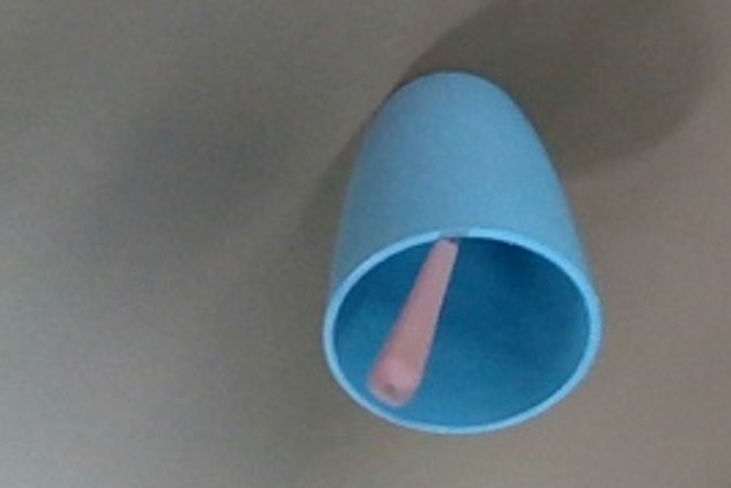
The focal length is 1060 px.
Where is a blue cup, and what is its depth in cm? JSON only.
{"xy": [454, 164], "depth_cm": 29.5}
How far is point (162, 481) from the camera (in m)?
0.49
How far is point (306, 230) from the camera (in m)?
0.40
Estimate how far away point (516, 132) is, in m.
0.33
